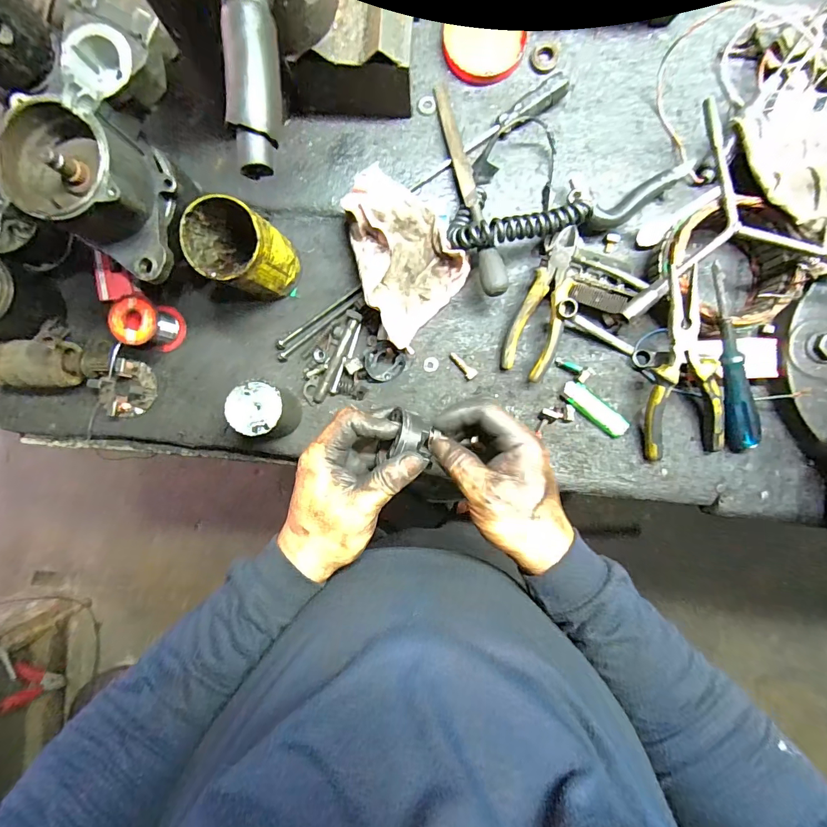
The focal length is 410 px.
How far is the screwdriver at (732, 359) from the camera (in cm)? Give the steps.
Edges: (717, 261), (732, 453)
Physical span across the line of sight ≈ 19.0 cm
Span in the image = √((732 − 717)² + (453 − 261)²) = 193 px
Distance = focal length × physical span / span in the image = 410 × 19.0 / 193 = 40.4 cm
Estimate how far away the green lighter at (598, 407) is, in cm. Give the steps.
Edges: (564, 384), (625, 434)
Physical span across the line of sight ≈ 8.8 cm
Span in the image = √((625 − 564)² + (434 − 384)²) = 79 px
Distance = focal length × physical span / span in the image = 410 × 8.8 / 79 = 45.7 cm
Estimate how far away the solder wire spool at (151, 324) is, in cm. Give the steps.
Edges: (107, 316), (187, 329)
Physical span across the line of sight ≈ 9.1 cm
Span in the image = √((187 − 107)² + (329 − 316)²) = 81 px
Distance = focal length × physical span / span in the image = 410 × 9.1 / 81 = 46.1 cm
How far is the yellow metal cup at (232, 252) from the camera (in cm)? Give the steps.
Edges: (178, 225), (300, 267)
Physical span across the line of sight ≈ 13.2 cm
Span in the image = √((300 − 178)² + (267 − 225)²) = 129 px
Distance = focal length × physical span / span in the image = 410 × 13.2 / 129 = 42.0 cm
